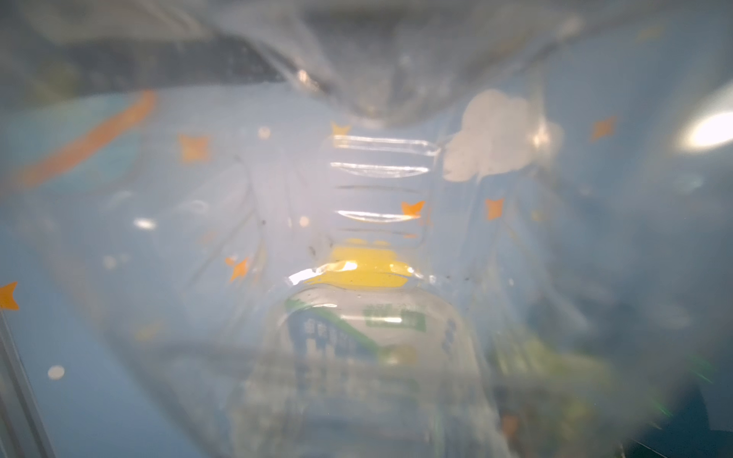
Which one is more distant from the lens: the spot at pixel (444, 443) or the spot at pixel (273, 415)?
the spot at pixel (273, 415)
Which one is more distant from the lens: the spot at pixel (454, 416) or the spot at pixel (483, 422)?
the spot at pixel (483, 422)
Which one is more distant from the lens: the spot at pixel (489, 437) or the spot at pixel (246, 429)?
the spot at pixel (489, 437)
